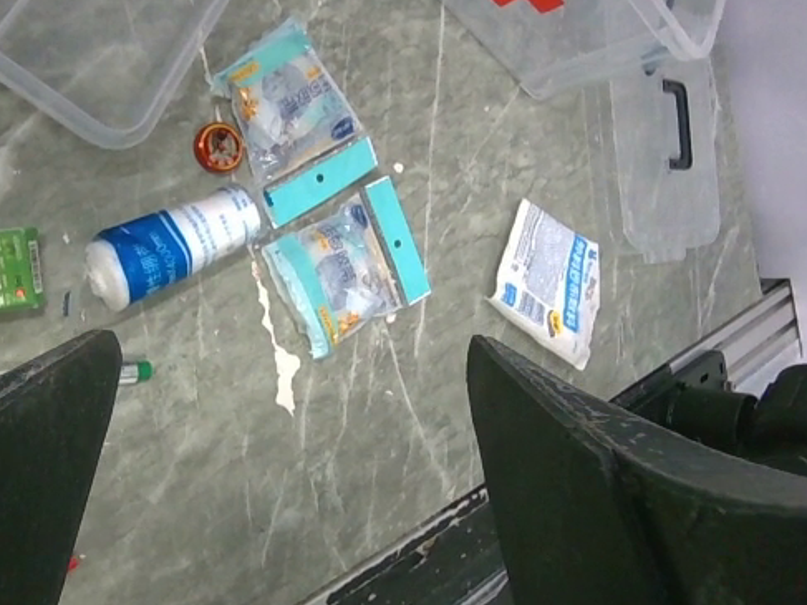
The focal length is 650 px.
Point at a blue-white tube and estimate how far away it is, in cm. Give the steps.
Location: (136, 259)
Edges: (90, 282), (251, 200)
Apparent size = √((251 - 90)² + (282 - 200)²) = 181 px
Physical size ≈ 8.4 cm
Depth = focal length · physical size / apparent size = 650 · 8.4 / 181 = 30.2 cm
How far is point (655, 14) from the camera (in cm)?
36.6
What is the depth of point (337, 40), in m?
0.389
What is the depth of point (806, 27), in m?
0.659
